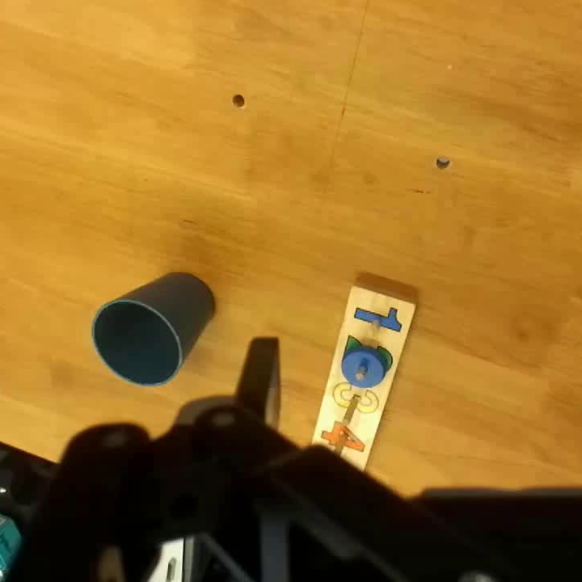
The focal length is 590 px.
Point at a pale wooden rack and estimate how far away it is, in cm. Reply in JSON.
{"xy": [369, 420], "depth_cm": 52.0}
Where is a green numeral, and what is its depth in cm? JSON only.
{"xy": [386, 357], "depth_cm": 48.8}
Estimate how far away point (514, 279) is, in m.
0.443
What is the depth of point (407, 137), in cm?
42.1
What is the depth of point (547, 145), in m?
0.399
